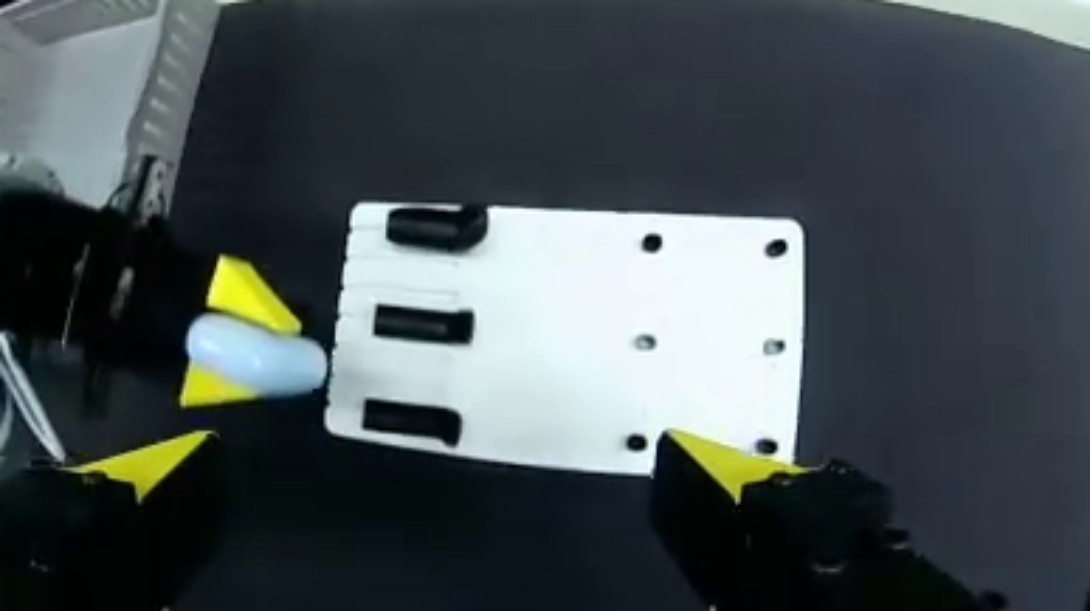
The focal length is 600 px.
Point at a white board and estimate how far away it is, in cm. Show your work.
Position in the image: (609, 339)
Edges: (561, 467), (572, 211)
Span in pixels = √((572 - 561)² + (467 - 211)²) = 256 px
Actual span ≈ 15.7 cm
Distance = focal length · actual span / span in pixels = 600 · 15.7 / 256 = 36.8 cm
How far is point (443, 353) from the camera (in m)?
0.366
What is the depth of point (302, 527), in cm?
36.4
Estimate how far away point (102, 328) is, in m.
0.245
